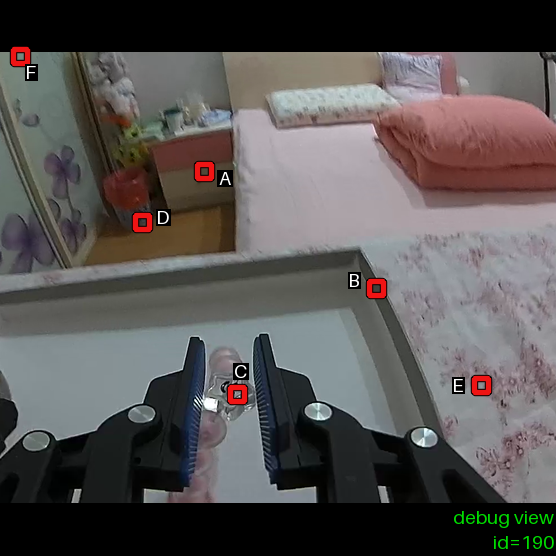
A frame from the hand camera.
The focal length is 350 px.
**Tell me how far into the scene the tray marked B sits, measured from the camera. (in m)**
Relative to the camera, the tray marked B sits at a depth of 0.22 m.

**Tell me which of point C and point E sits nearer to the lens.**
From the camera's viewpoint, the closer of point C and point E is point C.

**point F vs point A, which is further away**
Of point F and point A, the camera is farther from point A.

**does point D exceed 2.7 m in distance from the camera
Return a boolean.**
false

